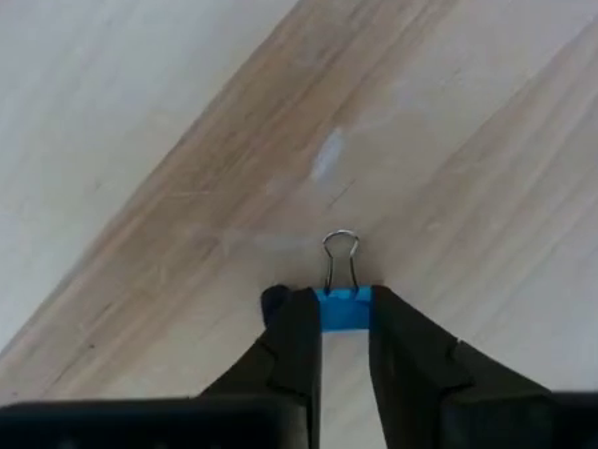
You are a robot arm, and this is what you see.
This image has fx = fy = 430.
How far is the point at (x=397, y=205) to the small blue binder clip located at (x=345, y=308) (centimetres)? 2.5 cm
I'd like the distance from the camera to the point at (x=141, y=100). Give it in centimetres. 7.7 cm
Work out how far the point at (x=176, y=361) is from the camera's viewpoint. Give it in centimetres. 9.8 cm
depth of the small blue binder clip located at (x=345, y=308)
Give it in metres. 0.094 m
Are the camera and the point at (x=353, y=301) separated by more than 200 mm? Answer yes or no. no
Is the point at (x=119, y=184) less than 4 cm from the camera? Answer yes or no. no
